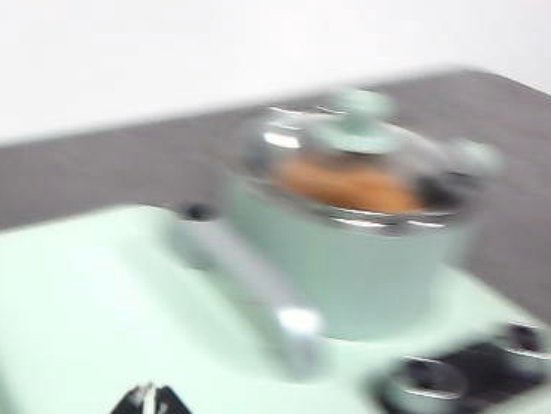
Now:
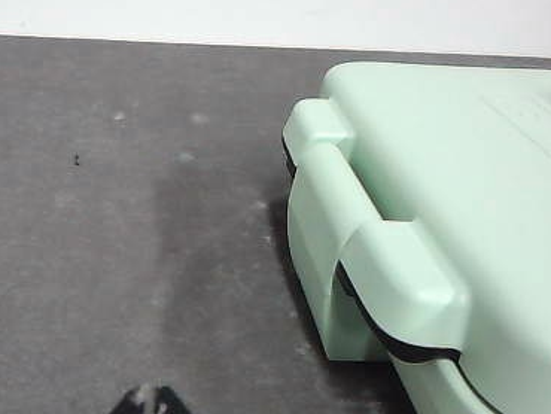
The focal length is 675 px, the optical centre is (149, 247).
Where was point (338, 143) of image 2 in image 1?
out of view
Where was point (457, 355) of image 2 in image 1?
out of view
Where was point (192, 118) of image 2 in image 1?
out of view
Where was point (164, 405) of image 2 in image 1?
on the gripper
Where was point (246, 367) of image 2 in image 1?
out of view
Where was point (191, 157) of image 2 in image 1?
out of view
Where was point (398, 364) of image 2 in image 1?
out of view
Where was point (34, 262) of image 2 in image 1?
out of view
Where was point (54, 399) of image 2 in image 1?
out of view
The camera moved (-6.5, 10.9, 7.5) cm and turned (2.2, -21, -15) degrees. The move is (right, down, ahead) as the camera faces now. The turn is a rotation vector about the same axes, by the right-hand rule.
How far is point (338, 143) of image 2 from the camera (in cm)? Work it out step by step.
Match in image 1: out of view, so can't triangulate
Depth ≈ 32.4 cm
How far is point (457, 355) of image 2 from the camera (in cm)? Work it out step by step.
Match in image 1: out of view, so can't triangulate
Depth ≈ 22.3 cm
